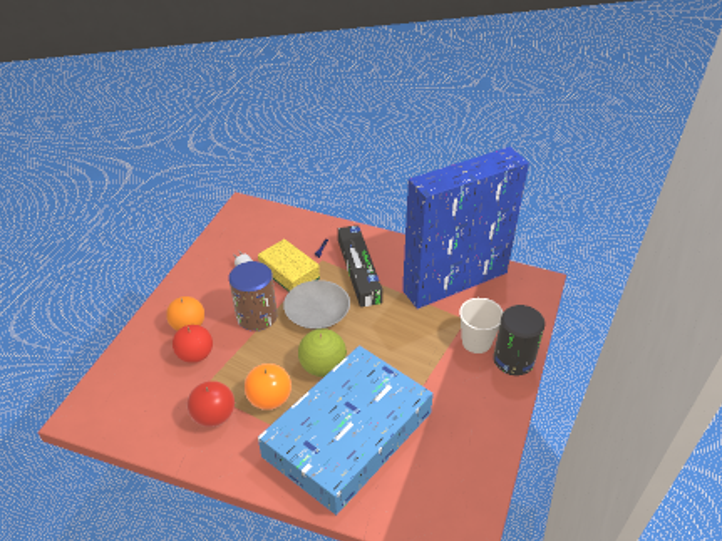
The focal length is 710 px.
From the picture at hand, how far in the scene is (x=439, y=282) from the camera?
131.5cm

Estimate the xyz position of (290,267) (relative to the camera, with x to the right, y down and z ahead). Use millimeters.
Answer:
(-132, -6, 1363)

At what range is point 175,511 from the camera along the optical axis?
1.782 metres

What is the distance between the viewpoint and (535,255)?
2.450 m

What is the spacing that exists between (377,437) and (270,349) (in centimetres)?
29.6

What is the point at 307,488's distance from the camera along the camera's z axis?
1.054 meters

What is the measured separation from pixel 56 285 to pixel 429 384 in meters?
1.586

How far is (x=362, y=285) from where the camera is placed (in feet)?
4.360

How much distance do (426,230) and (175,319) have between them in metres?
0.462

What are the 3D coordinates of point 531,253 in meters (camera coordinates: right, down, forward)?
(0.597, -0.059, 2.456)

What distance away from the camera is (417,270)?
127.3 cm

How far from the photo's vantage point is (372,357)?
1.179 metres

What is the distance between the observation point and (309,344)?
1184 mm

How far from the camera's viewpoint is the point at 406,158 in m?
2.863

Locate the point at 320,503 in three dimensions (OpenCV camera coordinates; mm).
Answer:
(-60, 347, 1052)

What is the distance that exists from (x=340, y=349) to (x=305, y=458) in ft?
0.692
